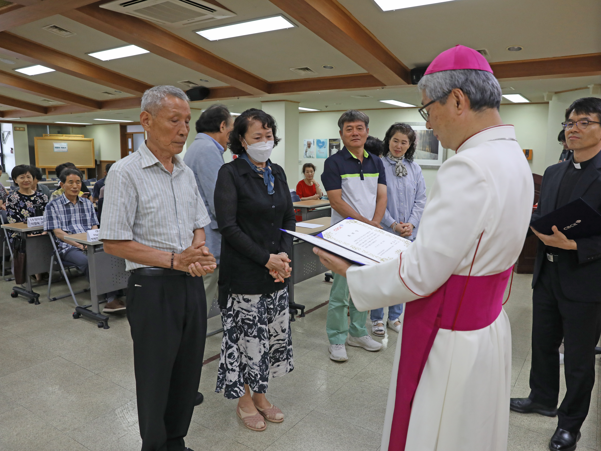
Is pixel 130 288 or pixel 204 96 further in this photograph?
pixel 204 96

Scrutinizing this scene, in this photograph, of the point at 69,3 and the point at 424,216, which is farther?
the point at 69,3

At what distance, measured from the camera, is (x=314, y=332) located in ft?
12.4

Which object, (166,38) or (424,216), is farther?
(166,38)

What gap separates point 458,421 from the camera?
111 cm

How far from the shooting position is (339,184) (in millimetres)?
3138

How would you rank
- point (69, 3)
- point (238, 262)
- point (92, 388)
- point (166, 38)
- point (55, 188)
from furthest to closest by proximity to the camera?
1. point (55, 188)
2. point (166, 38)
3. point (69, 3)
4. point (92, 388)
5. point (238, 262)

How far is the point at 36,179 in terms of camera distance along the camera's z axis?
18.6ft

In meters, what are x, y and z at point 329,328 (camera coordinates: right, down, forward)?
(0.23, 0.80, 3.25)

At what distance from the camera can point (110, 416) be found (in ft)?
8.21

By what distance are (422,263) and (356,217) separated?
208cm

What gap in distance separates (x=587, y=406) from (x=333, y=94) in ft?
26.7

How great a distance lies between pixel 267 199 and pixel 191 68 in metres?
5.48

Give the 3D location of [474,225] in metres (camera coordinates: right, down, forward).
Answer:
(0.41, 0.00, 0.98)

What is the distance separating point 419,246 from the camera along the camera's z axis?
3.36 feet

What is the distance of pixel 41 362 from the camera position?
3.22 metres

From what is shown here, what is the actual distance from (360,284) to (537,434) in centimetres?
190

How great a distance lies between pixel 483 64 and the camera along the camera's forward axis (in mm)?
1071

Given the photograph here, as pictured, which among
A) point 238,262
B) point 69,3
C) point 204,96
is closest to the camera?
point 238,262

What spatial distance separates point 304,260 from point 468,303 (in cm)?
352

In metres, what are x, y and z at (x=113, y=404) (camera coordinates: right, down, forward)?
(-1.15, 1.11, 2.63)

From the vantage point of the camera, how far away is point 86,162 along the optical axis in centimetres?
1774

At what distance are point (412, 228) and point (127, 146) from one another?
16.5 metres
